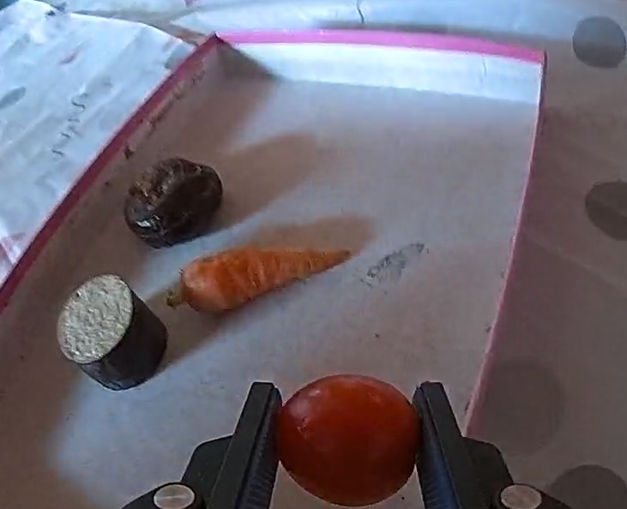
Question: Looking from the camera, how much further away is point (314, 334) than point (379, 481)? Tell me briefly.
Answer: 0.08 m.

Question: Out of point (544, 507) and point (393, 198), which one is the farther away? Tell me briefly.
Answer: Farther: point (393, 198)

Question: How long would a straight line from point (314, 334) to point (173, 440) be? Tell me briefly.
Answer: Roughly 0.06 m.

Question: what is distance of point (173, 440) to the camera
Answer in a sentence.
Answer: I'd say 0.17 m.

Question: Can you measure point (576, 247) to point (379, 481)? Tell me briefly.
Answer: About 0.13 m.

Question: Let me know whether point (576, 247) is farther from the camera than 0.3 m. Return a boolean.
Answer: false

